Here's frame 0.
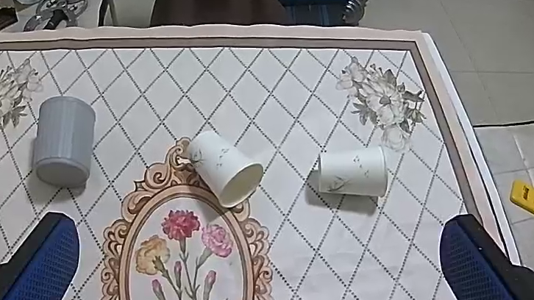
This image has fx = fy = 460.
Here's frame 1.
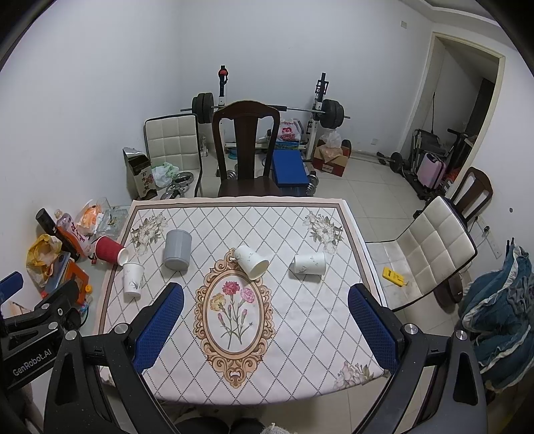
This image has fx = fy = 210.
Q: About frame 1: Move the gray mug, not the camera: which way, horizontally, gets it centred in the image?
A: right
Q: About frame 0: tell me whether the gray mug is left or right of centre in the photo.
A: left
